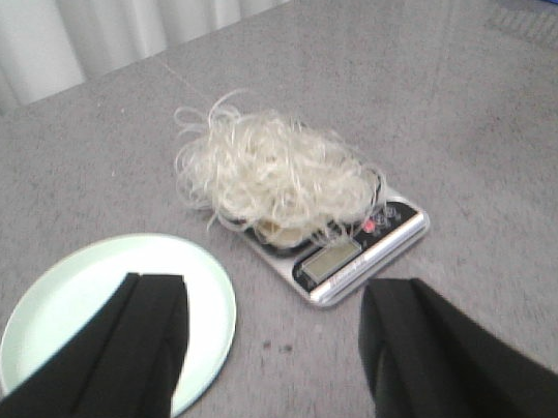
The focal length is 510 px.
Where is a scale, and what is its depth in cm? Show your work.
Position in the image: (326, 272)
Endpoints: (277, 272), (428, 224)
Size in the image = √((428 - 277)² + (272 - 224)²) = 158 px
Actual size ≈ 14.7 cm
Depth = focal length · actual size / size in the image = 510 · 14.7 / 158 = 47.4 cm
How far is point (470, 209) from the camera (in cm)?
50.7
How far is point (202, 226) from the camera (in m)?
0.506
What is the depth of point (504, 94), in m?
0.645
